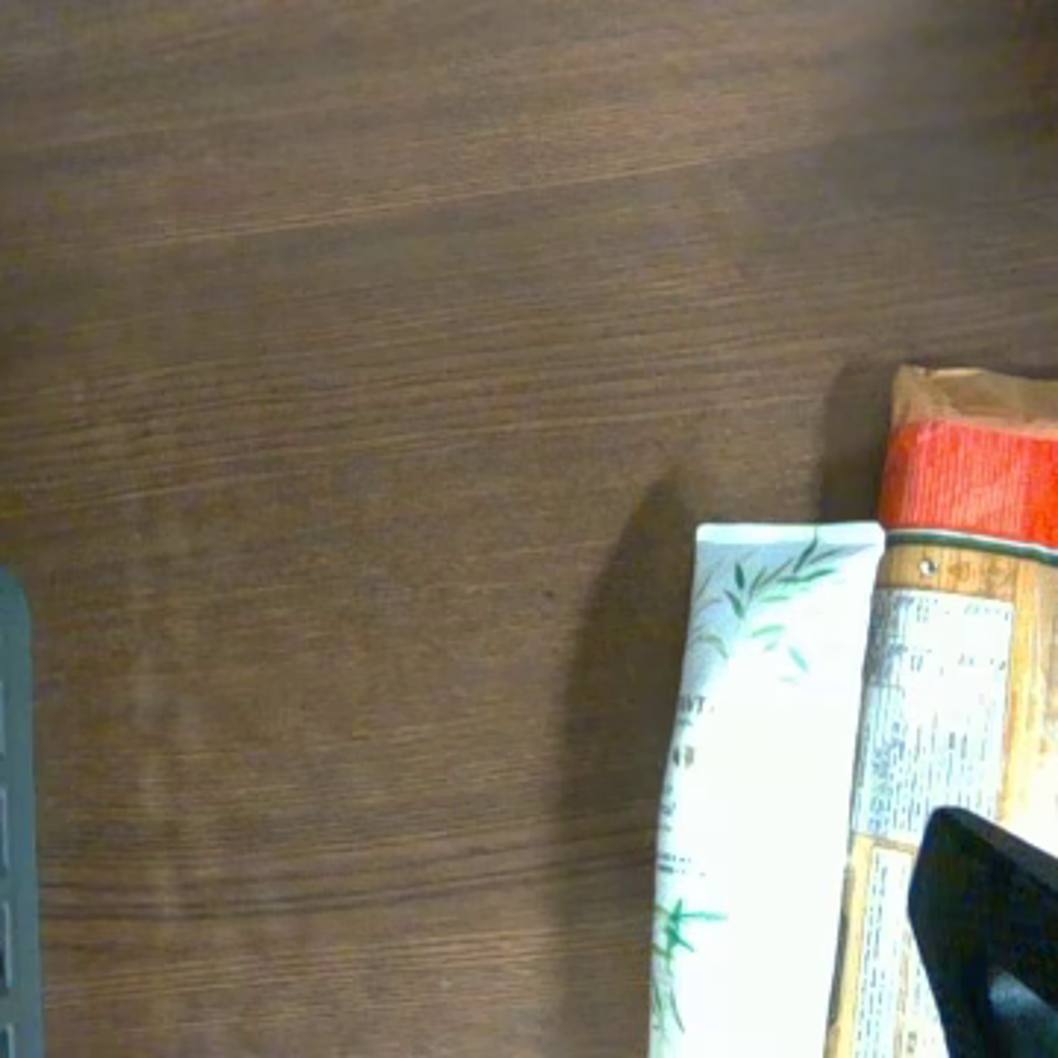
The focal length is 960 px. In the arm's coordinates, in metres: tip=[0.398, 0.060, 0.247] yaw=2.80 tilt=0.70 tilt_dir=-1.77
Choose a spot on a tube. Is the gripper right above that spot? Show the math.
Tube: pixel (756, 789)
Spot straight below the gripper: (530, 792)
Gap right in the picture: about 0.072 m
Gap up in the picture: about 0.003 m
Picture right, in the arm's axes = (cos(yaw), sin(yaw)) = (cos(2.80), sin(2.80)) = (-0.942, 0.335)
Picture up, in the arm's axes = (-sin(yaw), cos(yaw)) = (-0.335, -0.942)
Move = gap right * picture right + gap up * picture up = 0.072 * (-0.942, 0.335) + 0.003 * (-0.335, -0.942) = (-0.069, 0.021) m
Target = tip + move = (0.398, 0.060) + (-0.069, 0.021) = (0.329, 0.081) m
Length of the move = sqrt((-0.069)^2 + 0.021^2) = 0.072 m
Lined up (within 0.02 m)? 0.072 >= 0.02, so no
